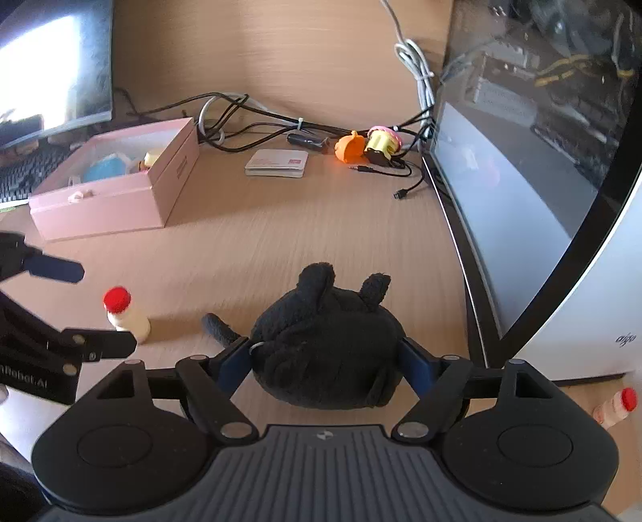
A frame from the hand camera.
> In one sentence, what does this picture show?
A robot gripper is positioned at a dark plush toy on a light wooden desk, with cables, a box and computer equipment around it.
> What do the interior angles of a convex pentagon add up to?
540 degrees
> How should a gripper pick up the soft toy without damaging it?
Close the jaws gently around the middle of its body and lift slowly.
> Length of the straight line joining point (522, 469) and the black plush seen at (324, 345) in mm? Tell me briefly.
Looks like 88 millimeters.
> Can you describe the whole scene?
A light wood desktop holds a dark stuffed toy between the gripper's jaws, along with small red-capped bottles and an open pink box. Tangled black and white cables run along the back near some small colorful figures. A screen stands on the left, and a computer case with a see-through side panel is on the right.
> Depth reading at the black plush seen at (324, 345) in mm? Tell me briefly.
Looks like 117 millimeters.
